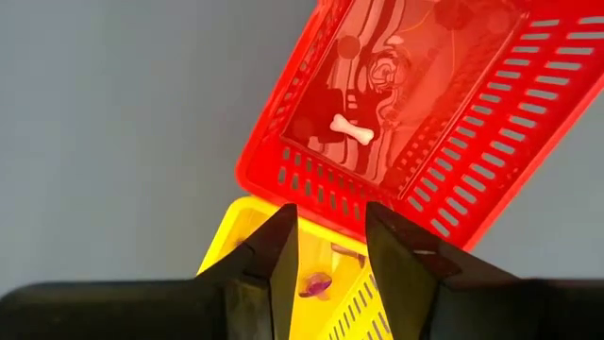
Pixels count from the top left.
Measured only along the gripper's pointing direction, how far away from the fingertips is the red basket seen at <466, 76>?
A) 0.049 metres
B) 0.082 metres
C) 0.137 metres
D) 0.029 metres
B
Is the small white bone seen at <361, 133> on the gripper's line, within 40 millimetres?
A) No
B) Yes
B
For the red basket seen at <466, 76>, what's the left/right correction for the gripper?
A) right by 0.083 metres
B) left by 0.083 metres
A
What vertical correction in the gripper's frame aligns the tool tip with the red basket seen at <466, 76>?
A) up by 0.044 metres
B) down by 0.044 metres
A
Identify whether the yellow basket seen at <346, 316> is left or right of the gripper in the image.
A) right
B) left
A
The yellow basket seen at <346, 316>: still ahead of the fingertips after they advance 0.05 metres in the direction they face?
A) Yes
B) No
A
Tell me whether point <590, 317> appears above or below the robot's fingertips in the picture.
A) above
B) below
B
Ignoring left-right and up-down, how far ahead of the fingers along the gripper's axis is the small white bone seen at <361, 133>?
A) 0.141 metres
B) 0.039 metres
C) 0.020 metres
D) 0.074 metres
D
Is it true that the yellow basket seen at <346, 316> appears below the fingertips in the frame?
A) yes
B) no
A
